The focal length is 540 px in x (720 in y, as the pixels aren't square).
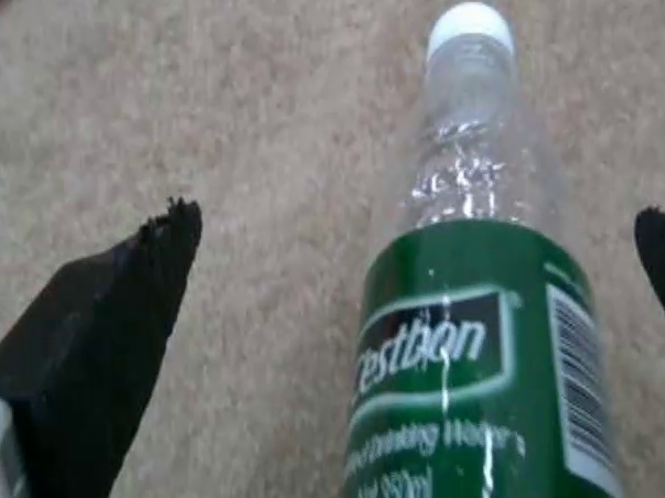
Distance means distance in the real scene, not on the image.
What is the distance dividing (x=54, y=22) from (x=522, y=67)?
232 mm

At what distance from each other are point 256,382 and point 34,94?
0.16m

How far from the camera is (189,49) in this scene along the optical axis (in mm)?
262

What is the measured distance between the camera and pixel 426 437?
0.345 feet

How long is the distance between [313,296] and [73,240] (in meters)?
0.10

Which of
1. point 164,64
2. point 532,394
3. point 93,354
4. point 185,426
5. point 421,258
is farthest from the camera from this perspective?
point 164,64

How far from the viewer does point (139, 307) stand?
98 mm

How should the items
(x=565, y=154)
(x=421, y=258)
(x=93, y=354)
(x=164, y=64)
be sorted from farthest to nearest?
(x=164, y=64) → (x=565, y=154) → (x=421, y=258) → (x=93, y=354)

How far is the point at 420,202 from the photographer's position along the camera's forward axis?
138 millimetres

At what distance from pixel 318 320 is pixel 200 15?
14.7 centimetres

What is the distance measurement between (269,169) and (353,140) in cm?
3.7

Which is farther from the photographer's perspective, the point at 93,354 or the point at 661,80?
the point at 661,80

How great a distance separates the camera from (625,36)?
0.25m

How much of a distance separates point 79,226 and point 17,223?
0.03 m

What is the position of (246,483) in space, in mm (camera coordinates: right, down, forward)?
(-26, 55, 172)

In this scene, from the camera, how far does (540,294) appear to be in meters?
0.12

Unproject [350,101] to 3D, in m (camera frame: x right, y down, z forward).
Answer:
(0.008, -0.050, 0.240)

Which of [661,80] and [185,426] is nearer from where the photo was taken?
[185,426]

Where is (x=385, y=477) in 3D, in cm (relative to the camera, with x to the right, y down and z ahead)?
(1.1, 3.4, 10.6)

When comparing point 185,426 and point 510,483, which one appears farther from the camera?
point 185,426

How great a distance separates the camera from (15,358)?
3.06 inches

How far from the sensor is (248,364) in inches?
7.44

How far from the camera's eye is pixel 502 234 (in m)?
0.12
